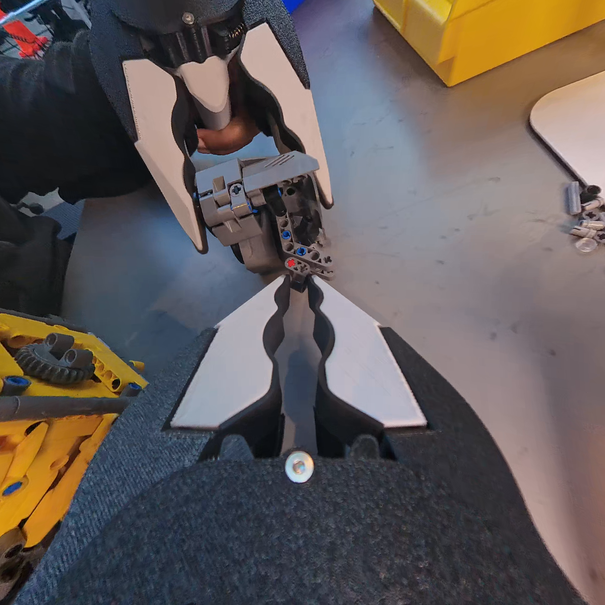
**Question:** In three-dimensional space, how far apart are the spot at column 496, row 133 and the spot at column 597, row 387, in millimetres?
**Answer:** It's about 184 millimetres.

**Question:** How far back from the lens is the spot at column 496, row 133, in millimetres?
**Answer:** Approximately 193 millimetres.

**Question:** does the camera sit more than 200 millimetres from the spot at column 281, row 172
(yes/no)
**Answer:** No.

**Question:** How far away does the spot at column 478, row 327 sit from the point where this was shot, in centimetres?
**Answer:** 15.0 centimetres from the camera.

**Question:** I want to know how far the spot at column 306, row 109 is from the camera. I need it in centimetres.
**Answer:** Roughly 14.6 centimetres from the viewpoint.

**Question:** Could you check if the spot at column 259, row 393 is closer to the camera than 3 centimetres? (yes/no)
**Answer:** No.

